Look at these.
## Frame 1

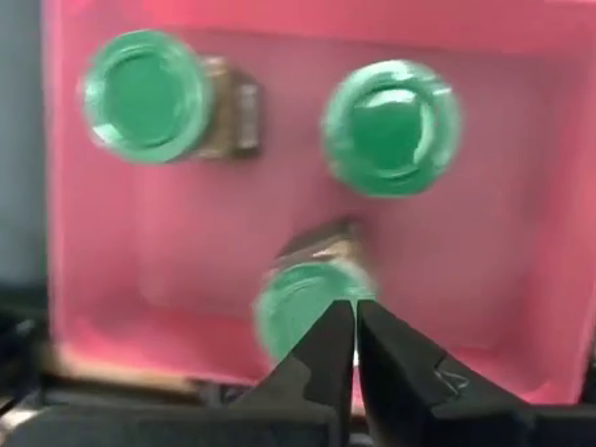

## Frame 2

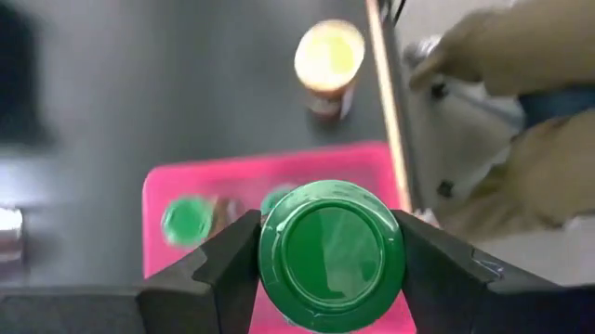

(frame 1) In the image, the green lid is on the left.
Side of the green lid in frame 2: left.
